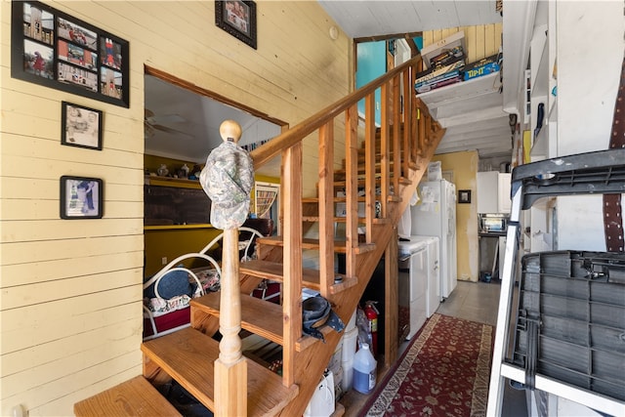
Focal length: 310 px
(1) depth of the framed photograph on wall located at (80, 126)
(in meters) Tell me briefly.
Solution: It's 1.44 metres away.
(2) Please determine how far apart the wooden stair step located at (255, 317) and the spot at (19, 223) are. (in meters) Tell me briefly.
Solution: ~1.09 metres
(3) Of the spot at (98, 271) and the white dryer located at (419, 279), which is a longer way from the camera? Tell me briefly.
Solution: The white dryer located at (419, 279) is further away.
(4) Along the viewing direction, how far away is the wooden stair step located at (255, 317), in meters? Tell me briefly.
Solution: Maybe 1.58 metres.
